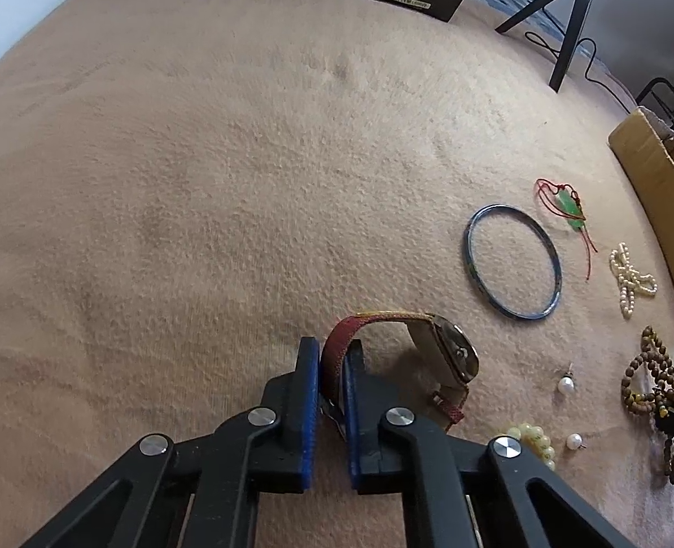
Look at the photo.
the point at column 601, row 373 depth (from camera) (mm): 158
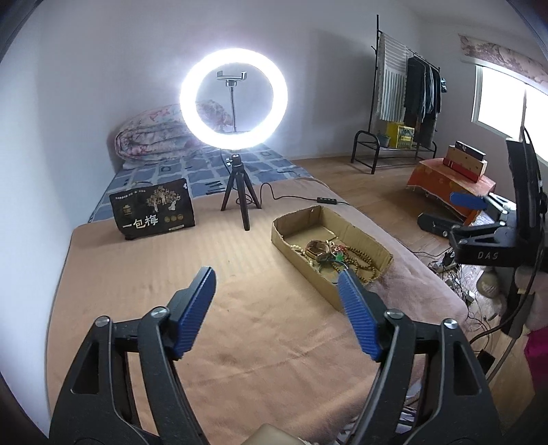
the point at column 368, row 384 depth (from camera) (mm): 237
